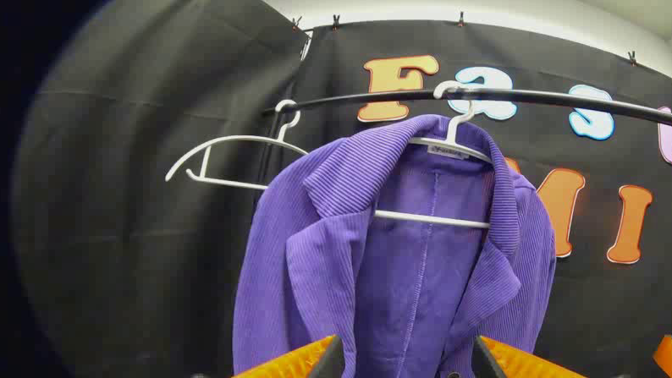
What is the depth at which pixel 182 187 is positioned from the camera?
0.68 m

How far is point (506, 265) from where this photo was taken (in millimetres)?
223

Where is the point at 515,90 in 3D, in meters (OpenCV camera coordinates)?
(0.188, -0.134, 0.235)

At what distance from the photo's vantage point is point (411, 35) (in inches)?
35.13

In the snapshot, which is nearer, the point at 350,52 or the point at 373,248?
the point at 373,248

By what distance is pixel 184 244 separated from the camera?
668 mm

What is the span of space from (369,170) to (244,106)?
77.9 cm

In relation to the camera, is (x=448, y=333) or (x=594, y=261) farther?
(x=594, y=261)

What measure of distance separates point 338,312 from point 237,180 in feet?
2.34

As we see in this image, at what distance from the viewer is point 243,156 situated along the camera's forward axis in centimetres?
86.6

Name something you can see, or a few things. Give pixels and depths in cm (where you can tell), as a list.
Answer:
- purple ribbed jacket (414, 268): 29.8 cm
- empty white hanger (228, 158)
- black rail (617, 110)

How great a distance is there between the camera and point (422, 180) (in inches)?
11.76

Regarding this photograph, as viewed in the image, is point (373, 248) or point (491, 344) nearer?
point (491, 344)

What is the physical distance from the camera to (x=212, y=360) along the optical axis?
65.7 cm

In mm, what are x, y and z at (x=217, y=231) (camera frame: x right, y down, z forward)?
(-374, 133, 770)

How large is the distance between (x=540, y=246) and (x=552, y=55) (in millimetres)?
892

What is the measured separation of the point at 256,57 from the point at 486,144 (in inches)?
37.06

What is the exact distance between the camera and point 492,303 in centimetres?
22.4
